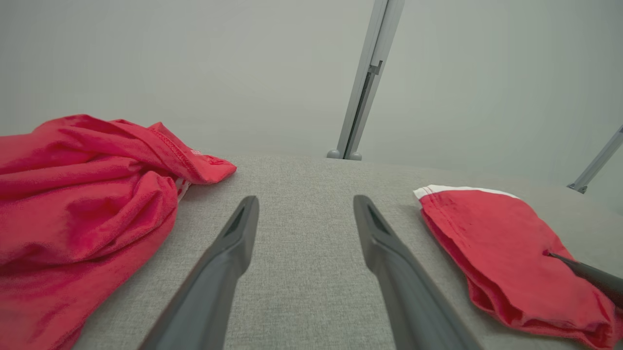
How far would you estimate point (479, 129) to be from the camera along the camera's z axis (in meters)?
0.749

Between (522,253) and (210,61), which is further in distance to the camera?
(210,61)

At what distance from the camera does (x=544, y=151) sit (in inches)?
32.60

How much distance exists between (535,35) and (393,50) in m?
0.400

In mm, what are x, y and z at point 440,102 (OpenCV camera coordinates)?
(374, -247, 687)

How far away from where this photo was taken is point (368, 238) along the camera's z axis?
8.5 centimetres

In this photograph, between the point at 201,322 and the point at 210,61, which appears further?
the point at 210,61

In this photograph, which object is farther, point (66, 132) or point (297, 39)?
point (297, 39)

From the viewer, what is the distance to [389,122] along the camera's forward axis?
2.315 ft

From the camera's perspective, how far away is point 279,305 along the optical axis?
0.166m

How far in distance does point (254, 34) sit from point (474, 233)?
575 millimetres

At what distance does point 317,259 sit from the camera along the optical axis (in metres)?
0.204

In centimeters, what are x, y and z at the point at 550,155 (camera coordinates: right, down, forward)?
(87.1, -11.9, 83.8)

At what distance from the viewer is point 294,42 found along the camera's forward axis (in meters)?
0.555

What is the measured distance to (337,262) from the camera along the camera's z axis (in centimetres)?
20.3

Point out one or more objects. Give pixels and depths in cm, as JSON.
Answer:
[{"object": "crumpled garment", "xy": [73, 204], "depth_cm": 12.8}]

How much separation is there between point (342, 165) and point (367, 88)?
14.57 inches

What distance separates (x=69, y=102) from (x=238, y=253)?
777mm
